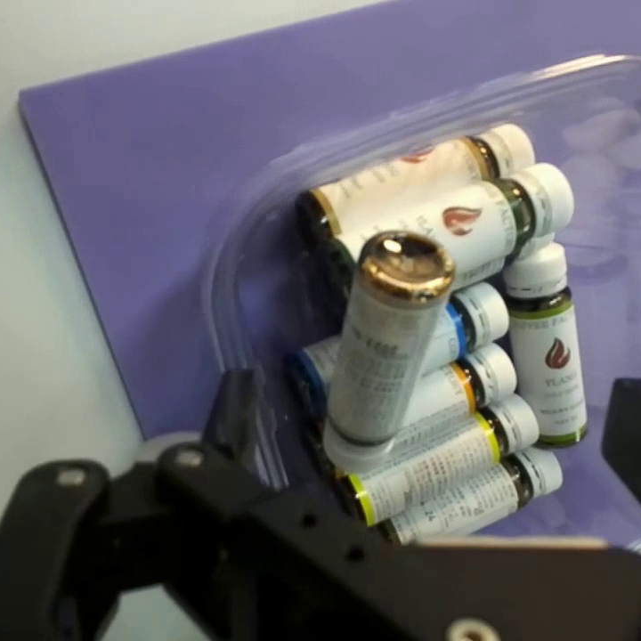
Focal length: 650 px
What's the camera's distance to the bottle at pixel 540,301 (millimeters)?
Approximately 234 millimeters.
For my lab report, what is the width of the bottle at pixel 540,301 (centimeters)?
Looks like 2.4 centimeters.
